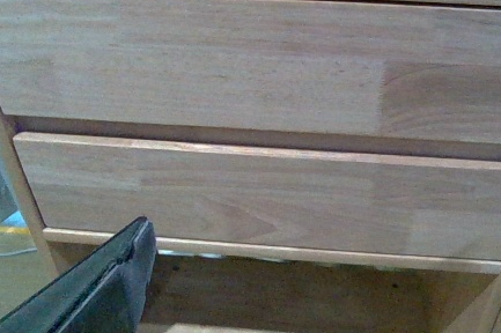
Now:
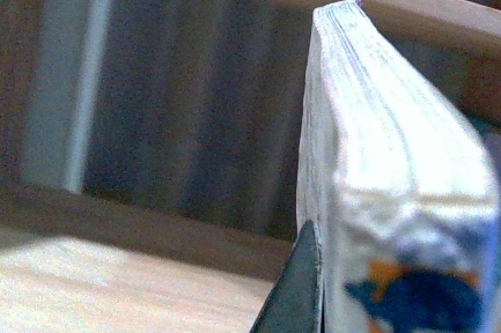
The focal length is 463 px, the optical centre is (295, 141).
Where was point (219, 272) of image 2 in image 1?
out of view
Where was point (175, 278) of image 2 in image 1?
out of view
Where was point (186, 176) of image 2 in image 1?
out of view
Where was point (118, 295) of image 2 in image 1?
out of view
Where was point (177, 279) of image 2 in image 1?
out of view
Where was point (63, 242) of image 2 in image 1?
out of view
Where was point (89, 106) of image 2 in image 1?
out of view
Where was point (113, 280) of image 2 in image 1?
out of view
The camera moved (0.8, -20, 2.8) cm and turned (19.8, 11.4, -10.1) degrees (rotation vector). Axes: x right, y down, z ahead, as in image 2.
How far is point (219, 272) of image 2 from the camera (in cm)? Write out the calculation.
In image 1: out of view, so can't triangulate
Depth ≈ 54.8 cm
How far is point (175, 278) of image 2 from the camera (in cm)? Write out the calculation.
In image 1: out of view, so can't triangulate
Depth ≈ 51.2 cm
